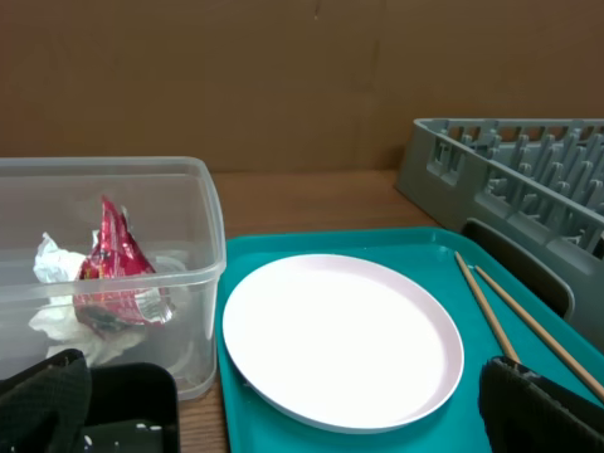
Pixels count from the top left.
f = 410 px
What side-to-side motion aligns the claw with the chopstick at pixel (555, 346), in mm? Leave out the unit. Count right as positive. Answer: 228
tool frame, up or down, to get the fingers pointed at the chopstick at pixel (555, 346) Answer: down
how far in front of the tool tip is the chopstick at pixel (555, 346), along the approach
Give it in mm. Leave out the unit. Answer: 194
